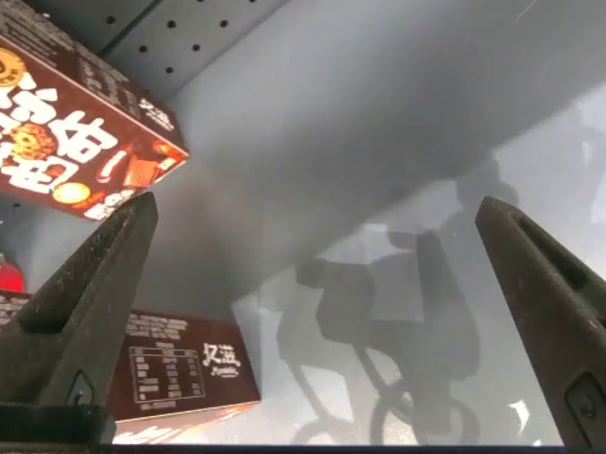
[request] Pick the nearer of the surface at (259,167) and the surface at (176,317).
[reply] the surface at (176,317)
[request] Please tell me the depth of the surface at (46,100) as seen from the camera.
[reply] about 7.6 inches
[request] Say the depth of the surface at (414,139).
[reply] about 8.4 inches
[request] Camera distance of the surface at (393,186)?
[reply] about 8.3 inches
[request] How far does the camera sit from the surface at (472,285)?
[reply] about 7.3 inches
